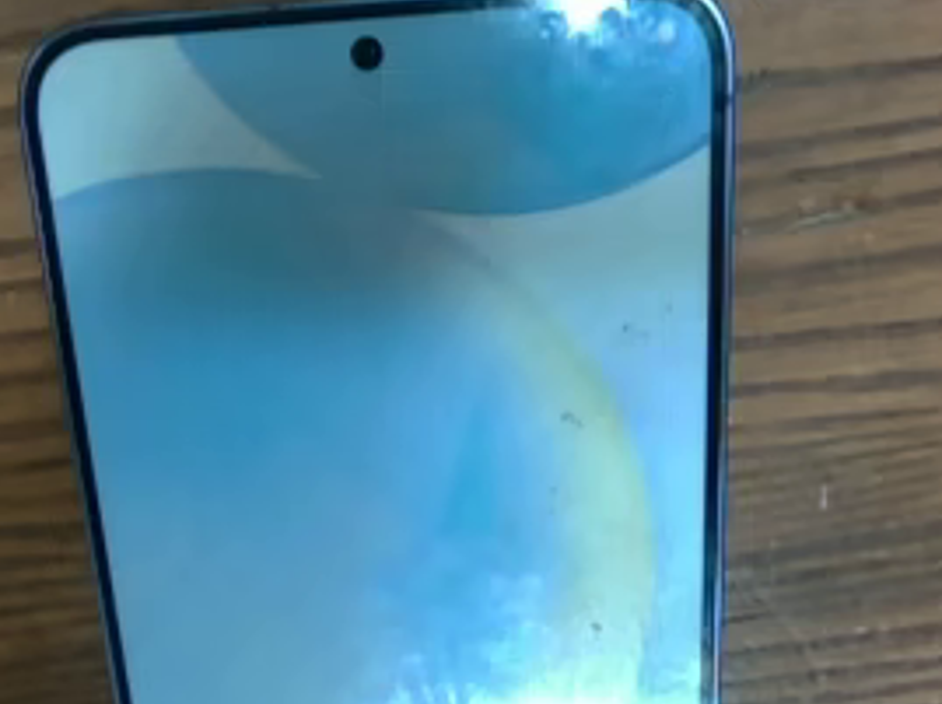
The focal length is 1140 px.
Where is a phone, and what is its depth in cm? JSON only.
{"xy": [383, 194], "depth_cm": 12.3}
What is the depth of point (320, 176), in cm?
12.3
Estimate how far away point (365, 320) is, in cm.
12.7
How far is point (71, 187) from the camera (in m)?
0.12
